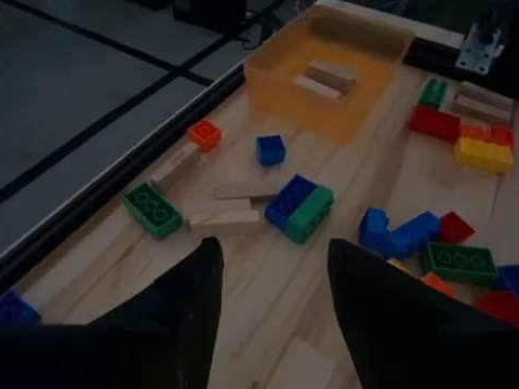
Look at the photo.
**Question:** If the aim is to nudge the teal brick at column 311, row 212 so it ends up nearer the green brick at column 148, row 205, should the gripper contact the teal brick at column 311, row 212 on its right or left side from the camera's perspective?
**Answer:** right

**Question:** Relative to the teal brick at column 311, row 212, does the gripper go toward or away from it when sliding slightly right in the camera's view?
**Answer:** toward

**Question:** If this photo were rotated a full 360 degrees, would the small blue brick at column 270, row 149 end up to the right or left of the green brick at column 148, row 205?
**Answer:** right

